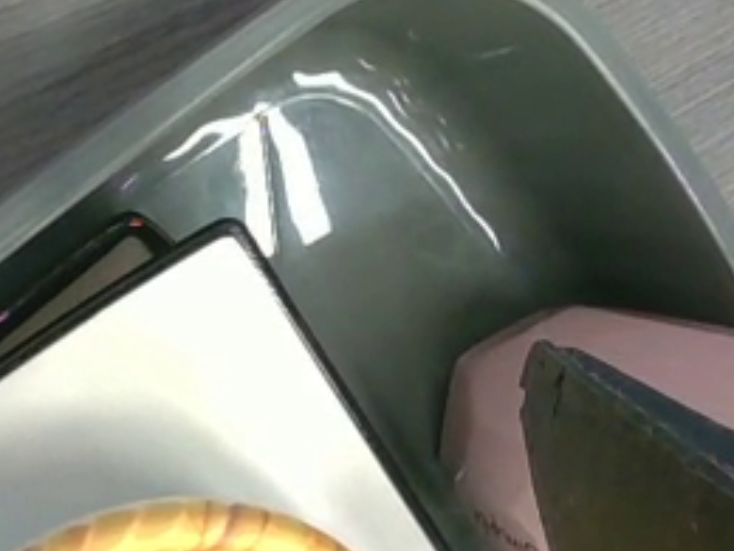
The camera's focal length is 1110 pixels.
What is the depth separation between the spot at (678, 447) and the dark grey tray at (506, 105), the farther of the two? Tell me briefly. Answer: About 176 millimeters further away.
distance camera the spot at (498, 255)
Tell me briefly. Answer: Estimated at 317 millimeters.
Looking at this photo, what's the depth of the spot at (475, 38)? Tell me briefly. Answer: About 261 millimeters.
